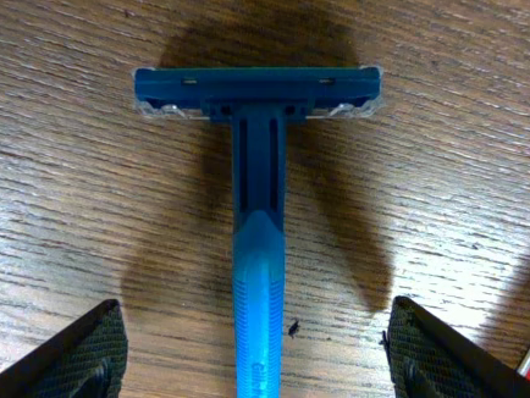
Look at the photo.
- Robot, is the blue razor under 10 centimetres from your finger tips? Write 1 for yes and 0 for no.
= 1
